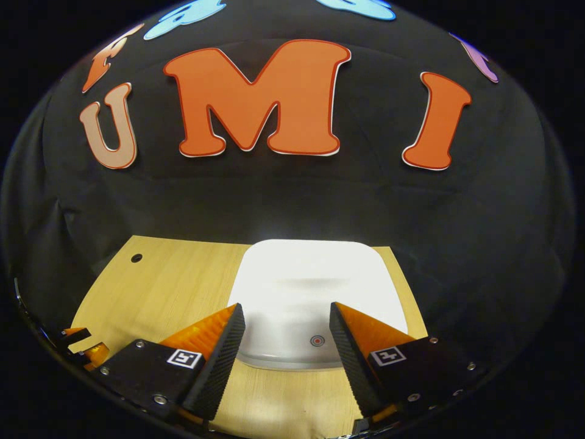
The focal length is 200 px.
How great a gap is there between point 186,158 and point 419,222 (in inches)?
26.76

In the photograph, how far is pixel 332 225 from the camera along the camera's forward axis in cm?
54.2

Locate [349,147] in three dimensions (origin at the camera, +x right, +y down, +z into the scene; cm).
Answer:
(11.8, -16.7, 36.6)

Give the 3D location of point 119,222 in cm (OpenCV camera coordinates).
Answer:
(-70.5, 0.8, 56.1)

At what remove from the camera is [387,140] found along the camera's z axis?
34.5 centimetres

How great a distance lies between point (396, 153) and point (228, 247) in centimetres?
58.5

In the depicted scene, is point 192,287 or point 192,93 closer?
point 192,93

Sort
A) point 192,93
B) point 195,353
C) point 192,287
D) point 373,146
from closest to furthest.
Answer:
point 195,353, point 192,93, point 373,146, point 192,287

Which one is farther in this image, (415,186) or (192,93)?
(415,186)

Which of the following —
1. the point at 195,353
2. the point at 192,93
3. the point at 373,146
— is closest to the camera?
the point at 195,353

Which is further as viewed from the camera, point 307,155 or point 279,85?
point 307,155

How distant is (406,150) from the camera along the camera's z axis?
1.167 feet

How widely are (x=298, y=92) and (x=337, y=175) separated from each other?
22.1 centimetres

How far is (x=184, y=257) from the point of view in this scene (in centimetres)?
58.0

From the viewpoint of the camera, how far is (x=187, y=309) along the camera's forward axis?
1.344ft

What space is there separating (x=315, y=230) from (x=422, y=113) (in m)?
0.451

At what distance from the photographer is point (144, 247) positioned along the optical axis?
61.0 centimetres

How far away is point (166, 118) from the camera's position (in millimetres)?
301

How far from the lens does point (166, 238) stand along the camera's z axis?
2.111 ft

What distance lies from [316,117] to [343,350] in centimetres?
37.9

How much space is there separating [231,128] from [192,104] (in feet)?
0.341

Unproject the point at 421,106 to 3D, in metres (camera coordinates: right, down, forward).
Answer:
(0.268, -0.265, 0.267)

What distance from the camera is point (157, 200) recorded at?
1.627 feet
